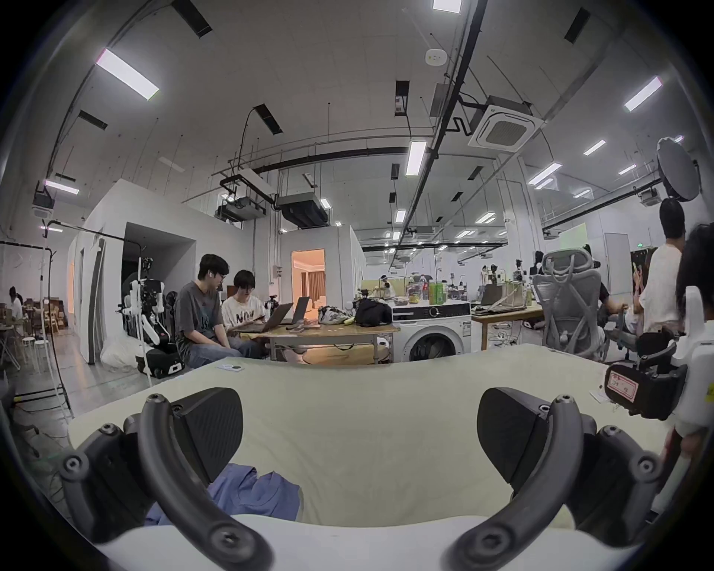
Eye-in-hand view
[request] If you measured from the camera, how much farther would the point at x=357, y=215 be than the point at x=181, y=362?
(A) 1187 cm
(B) 373 cm
(C) 666 cm
(D) 209 cm
[reply] C
[request] Is the point at x=245, y=306 nearer to the point the photo was taken from than the point at x=440, y=265?
(A) Yes
(B) No
[reply] A
[request] Please give distance of the point at x=440, y=265 from the point at x=357, y=215.
(A) 402 cm
(B) 826 cm
(C) 1697 cm
(D) 196 cm
[reply] A
[request] Depth estimate for the point at x=333, y=162, please.
(A) 1211 cm
(B) 2434 cm
(C) 4891 cm
(D) 603 cm
[reply] D
[request] Range to the point at x=508, y=305?
(A) 137 cm
(B) 80 cm
(C) 46 cm
(D) 235 cm
[reply] A
[request] Guess how far the point at x=364, y=99 is from the lens.
(A) 358 cm
(B) 190 cm
(C) 676 cm
[reply] A
